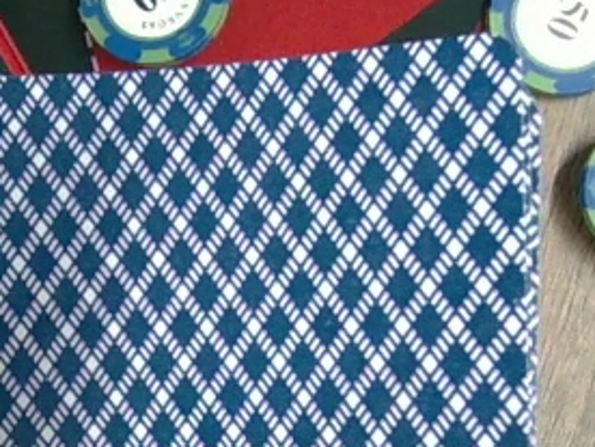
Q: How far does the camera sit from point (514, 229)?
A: 70 millimeters or so.
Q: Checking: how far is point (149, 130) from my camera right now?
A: Roughly 72 millimeters.
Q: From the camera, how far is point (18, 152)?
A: Roughly 72 millimeters from the viewpoint.
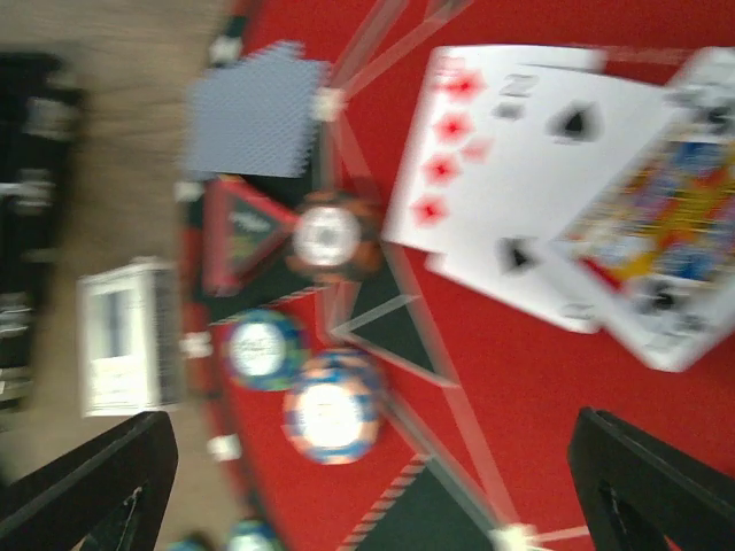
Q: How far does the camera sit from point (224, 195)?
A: 244 millimeters or so.
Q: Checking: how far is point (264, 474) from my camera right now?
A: Roughly 226 millimeters.
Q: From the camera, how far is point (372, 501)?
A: Roughly 194 millimeters from the viewpoint.
